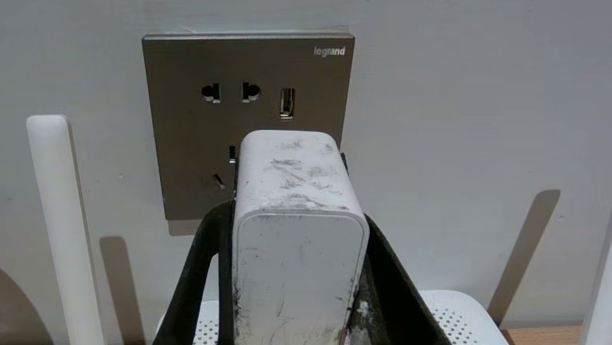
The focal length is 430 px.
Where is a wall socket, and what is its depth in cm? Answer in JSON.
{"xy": [236, 84], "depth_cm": 17.8}
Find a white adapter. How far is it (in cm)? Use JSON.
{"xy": [300, 232], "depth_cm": 8.2}
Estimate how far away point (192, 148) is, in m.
0.193
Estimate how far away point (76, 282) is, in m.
0.161
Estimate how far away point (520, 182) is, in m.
0.229
